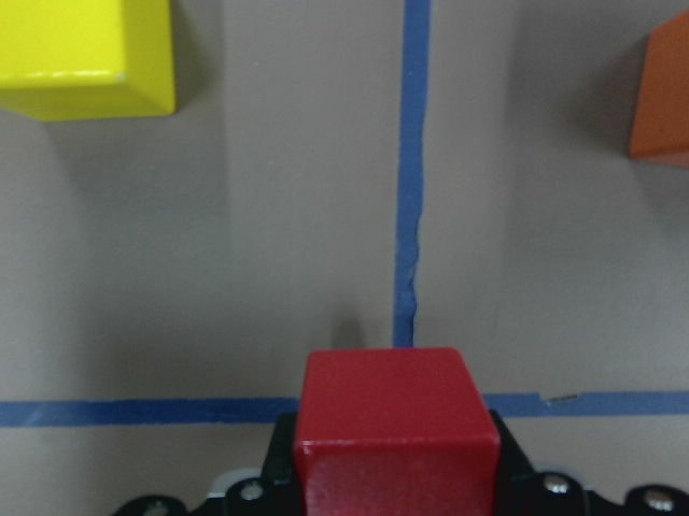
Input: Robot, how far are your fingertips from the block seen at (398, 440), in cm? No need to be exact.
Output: 4 centimeters
